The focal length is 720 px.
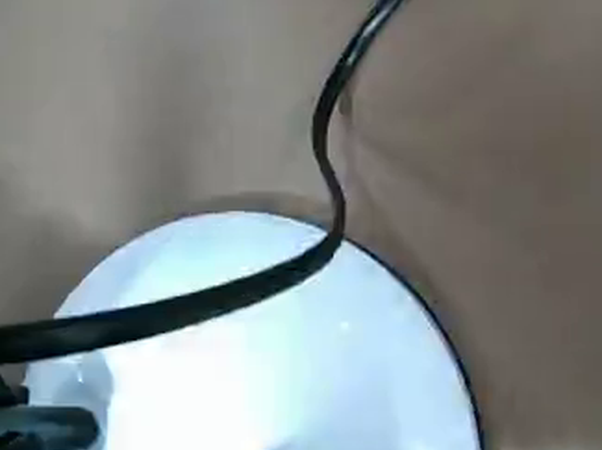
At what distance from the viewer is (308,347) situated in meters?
0.187

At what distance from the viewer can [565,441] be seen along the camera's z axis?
16.9 centimetres

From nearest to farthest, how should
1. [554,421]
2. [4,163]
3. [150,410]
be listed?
1. [554,421]
2. [150,410]
3. [4,163]

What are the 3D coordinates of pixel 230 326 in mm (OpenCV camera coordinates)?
(-19, 28, 196)

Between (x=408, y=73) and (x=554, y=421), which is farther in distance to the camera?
(x=408, y=73)

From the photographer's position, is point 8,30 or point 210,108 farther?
point 8,30

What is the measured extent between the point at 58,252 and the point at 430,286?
12.0 centimetres

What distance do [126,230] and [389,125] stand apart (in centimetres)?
8.7

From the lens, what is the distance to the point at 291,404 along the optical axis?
18.6cm

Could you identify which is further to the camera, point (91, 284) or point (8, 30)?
point (8, 30)

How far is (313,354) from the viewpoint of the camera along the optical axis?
0.187m

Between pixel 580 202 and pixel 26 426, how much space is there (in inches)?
6.01

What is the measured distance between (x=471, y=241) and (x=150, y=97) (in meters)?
0.111

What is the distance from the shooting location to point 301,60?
21.5 cm

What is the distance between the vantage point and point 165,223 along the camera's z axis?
21.9 centimetres

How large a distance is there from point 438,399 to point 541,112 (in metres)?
0.079

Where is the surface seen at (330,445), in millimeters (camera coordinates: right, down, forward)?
(8, 57, 181)

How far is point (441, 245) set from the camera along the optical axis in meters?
0.189

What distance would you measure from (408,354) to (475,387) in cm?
1.9

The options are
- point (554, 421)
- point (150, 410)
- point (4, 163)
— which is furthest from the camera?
point (4, 163)

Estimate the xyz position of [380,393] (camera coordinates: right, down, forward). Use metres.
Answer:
(0.020, 0.043, 0.179)

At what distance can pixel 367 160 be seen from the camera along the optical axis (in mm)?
201

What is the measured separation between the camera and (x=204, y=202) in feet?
0.709
